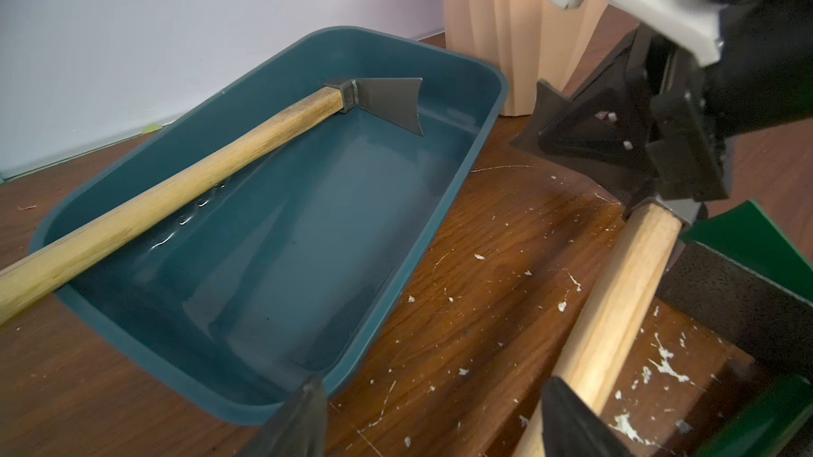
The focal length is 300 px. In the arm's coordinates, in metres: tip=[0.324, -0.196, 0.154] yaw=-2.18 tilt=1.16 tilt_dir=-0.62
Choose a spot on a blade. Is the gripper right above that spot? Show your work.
Blade: at (386, 96)
Where the gripper would land: (426, 433)
Gap right in the image ≈ -0.048 m
Gap up in the image ≈ 0.304 m
Image right, in the arm's axes = (cos(yaw), sin(yaw)) = (cos(-2.18), sin(-2.18)) = (-0.572, -0.820)
Image up, in the arm's axes = (-sin(yaw), cos(yaw)) = (0.820, -0.572)
Move = gap right × image right + gap up × image up = -0.048 × (-0.572, -0.820) + 0.304 × (0.820, -0.572) = (0.277, -0.135) m
Target = tip + move = (0.324, -0.196) + (0.277, -0.135) = (0.601, -0.331) m
Distance to move = √(0.277² + (-0.135)²) = 0.308 m
Lined up (within 0.02 m)? 0.308 ≥ 0.02, so no
